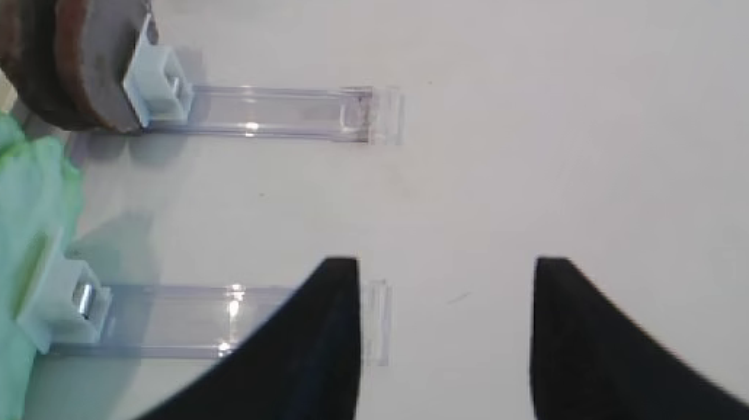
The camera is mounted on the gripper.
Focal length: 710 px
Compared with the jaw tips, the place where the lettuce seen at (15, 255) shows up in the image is higher.
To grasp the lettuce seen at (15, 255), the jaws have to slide left.
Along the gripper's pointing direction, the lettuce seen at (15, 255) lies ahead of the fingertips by 0.14 metres.
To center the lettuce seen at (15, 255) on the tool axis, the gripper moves 0.16 metres to the left and 0.06 metres down.
